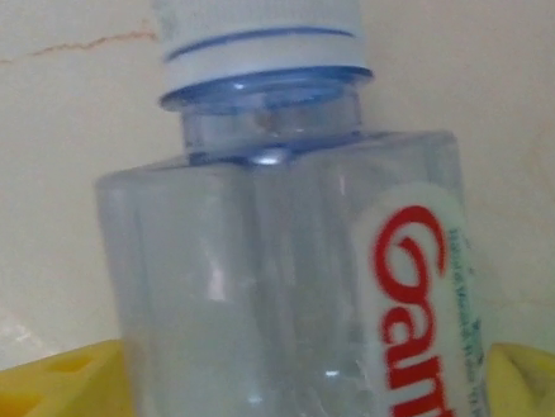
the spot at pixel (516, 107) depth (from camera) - 0.103 m
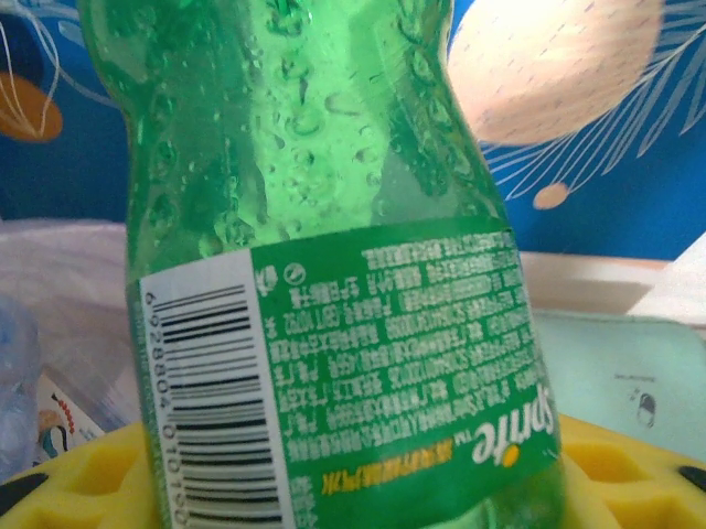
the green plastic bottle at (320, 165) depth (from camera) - 0.061 m
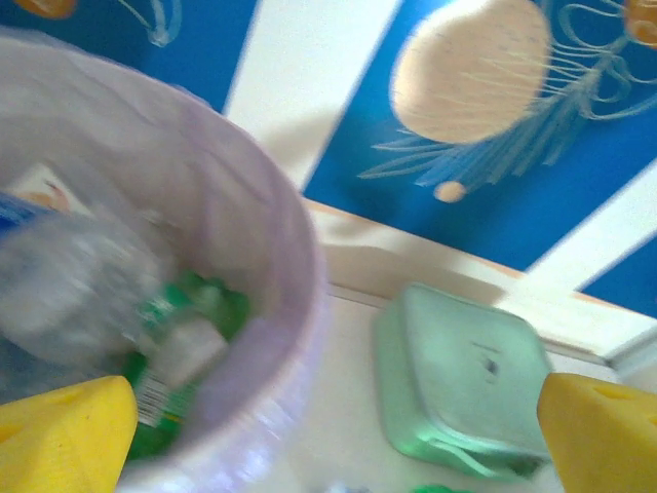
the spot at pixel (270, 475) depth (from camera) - 0.417 m
